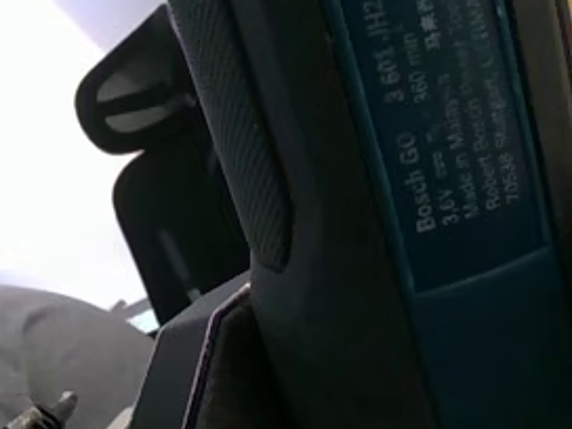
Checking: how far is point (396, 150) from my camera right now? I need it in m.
0.06 metres
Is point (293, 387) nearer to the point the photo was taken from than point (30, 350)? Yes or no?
Yes
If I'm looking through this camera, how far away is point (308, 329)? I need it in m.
0.07 metres
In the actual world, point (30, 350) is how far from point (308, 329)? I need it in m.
0.98 metres
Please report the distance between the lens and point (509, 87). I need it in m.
0.06 metres
